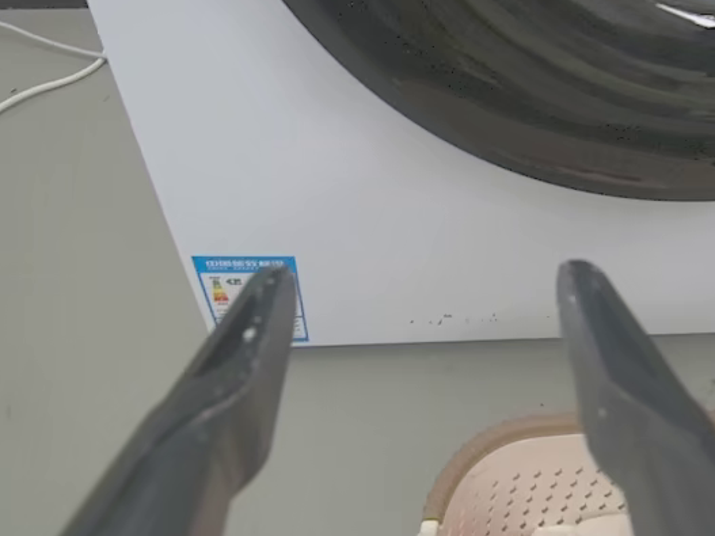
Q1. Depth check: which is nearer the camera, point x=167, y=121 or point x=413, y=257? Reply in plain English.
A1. Point x=167, y=121.

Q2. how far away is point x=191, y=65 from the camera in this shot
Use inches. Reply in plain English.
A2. Estimated at 13.5 inches.

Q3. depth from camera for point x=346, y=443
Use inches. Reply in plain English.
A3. Around 21.0 inches.

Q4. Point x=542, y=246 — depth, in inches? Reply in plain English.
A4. 17.7 inches or so.

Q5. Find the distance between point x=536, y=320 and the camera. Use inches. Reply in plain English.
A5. The depth is 20.6 inches.

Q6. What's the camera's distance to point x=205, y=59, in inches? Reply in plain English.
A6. 13.4 inches.

